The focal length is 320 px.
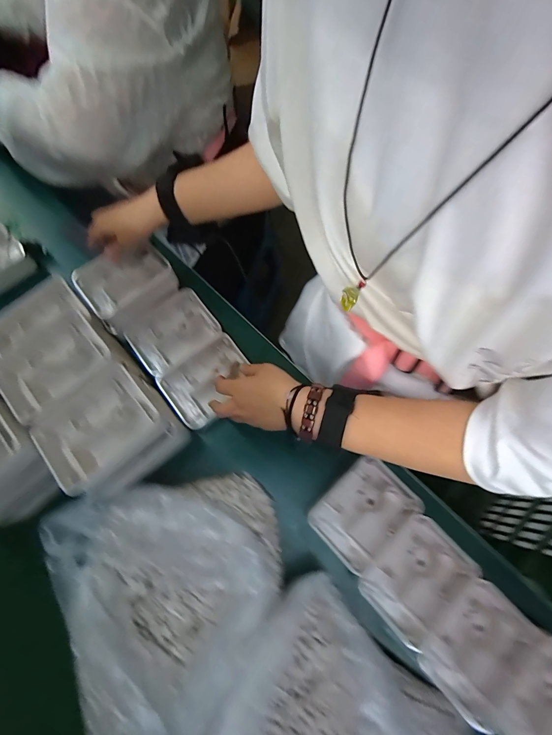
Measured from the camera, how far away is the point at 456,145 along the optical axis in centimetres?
14.8

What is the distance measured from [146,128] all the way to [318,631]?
73.7cm

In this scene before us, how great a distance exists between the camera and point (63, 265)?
0.609m

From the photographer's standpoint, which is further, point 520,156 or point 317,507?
point 317,507

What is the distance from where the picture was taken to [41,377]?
0.389m

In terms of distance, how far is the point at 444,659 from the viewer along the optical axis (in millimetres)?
408

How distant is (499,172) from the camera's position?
0.136 m

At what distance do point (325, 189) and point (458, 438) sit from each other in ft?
0.706

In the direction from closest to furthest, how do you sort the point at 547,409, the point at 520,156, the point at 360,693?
the point at 520,156, the point at 547,409, the point at 360,693

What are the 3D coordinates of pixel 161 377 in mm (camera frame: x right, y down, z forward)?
(-173, 14, 486)

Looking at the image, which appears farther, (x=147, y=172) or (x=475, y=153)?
(x=147, y=172)

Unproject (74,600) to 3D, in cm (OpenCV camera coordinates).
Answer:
(-22.0, 25.5, 35.2)

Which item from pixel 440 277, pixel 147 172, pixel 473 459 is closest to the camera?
pixel 440 277

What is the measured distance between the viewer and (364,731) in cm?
32.4

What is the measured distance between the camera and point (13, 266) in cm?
54.2

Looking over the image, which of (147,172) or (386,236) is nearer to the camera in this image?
(386,236)

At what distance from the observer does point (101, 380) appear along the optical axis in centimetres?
39.6

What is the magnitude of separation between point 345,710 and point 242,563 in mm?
175

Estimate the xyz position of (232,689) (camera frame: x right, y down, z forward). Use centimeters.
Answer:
(-4.3, 32.3, 32.3)

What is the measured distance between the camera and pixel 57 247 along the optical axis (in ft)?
1.948

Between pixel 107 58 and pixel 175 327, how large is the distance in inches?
14.23

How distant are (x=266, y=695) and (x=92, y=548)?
0.245 m

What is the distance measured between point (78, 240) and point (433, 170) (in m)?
0.682
